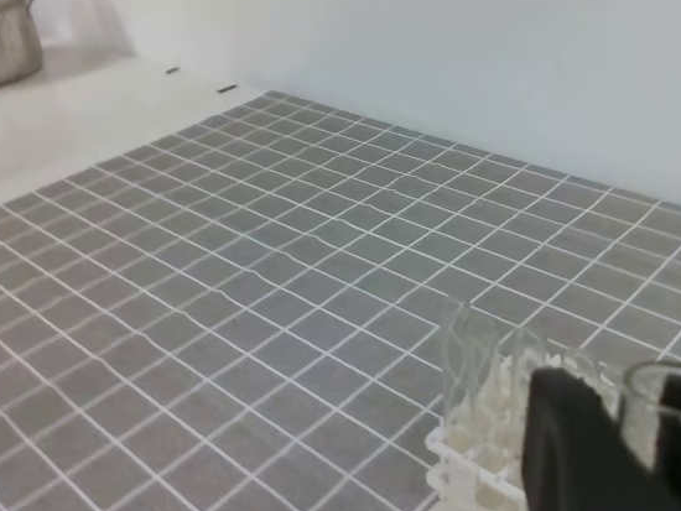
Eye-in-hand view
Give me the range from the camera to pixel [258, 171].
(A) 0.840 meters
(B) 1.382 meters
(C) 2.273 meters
(A) 0.840 meters
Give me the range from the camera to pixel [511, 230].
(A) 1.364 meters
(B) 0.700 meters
(B) 0.700 meters
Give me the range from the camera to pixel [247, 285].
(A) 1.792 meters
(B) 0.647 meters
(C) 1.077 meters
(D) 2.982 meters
(B) 0.647 meters
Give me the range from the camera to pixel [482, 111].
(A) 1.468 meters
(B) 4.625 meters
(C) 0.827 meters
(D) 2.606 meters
(C) 0.827 meters
